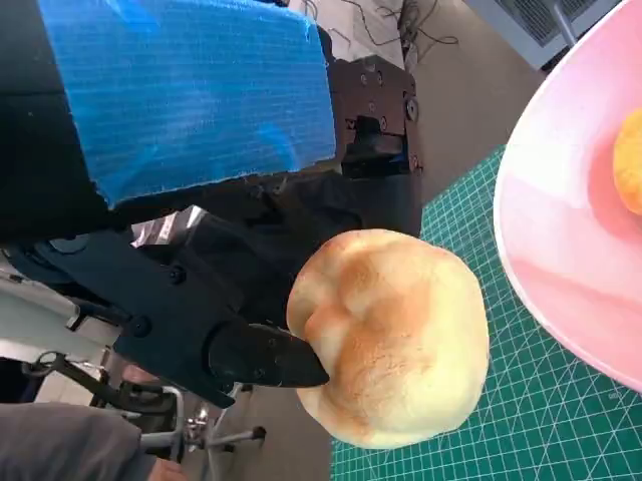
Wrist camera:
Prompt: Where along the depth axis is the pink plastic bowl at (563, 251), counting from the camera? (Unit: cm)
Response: Around 20.6 cm

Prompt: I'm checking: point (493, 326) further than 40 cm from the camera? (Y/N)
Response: N

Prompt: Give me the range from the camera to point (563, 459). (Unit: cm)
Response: Around 21.8 cm

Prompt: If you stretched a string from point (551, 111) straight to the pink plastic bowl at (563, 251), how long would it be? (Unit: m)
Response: Around 0.076 m

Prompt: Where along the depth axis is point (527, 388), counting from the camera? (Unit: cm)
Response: Around 25.0 cm

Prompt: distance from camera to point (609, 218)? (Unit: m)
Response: Around 0.214 m

